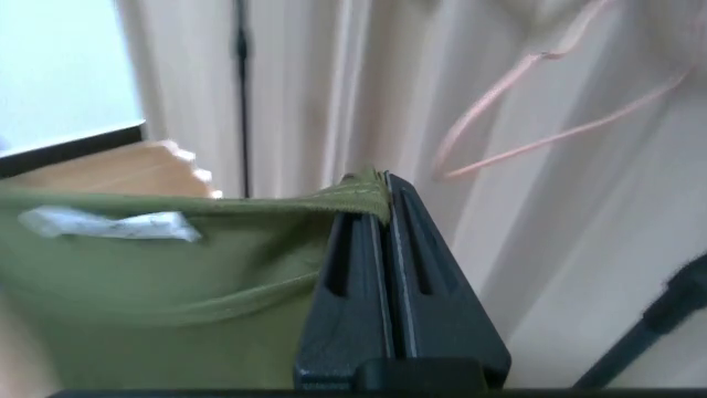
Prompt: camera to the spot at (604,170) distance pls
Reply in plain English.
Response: The camera is 0.515 metres from the spot at (604,170).

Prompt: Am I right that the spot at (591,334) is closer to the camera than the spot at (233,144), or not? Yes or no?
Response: yes

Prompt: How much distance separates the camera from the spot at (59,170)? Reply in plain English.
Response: 1.511 metres.

